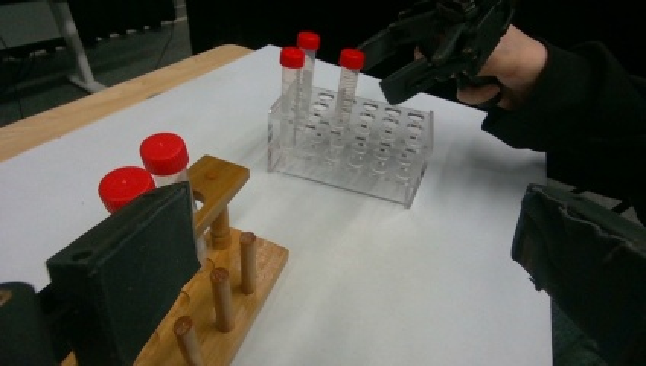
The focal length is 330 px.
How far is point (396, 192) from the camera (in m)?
0.333
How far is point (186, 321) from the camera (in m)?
0.155
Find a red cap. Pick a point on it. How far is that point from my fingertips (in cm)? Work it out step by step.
Where the fingertips would meet: at (351, 205), depth: about 11.4 cm
Red cap: at (162, 148), depth: about 15.7 cm
Forward = object depth - fingertip depth = 15.7 - 11.4 = 4.3 cm
Right of the fingertips: about -8.6 cm
Down from the fingertips: about -2.4 cm
Total distance = sqrt(forward^2 + right^2 + down^2) = sqrt(4.3^2 + (-8.6)^2 + (-2.4)^2) = 9.9 cm
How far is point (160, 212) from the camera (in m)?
0.070
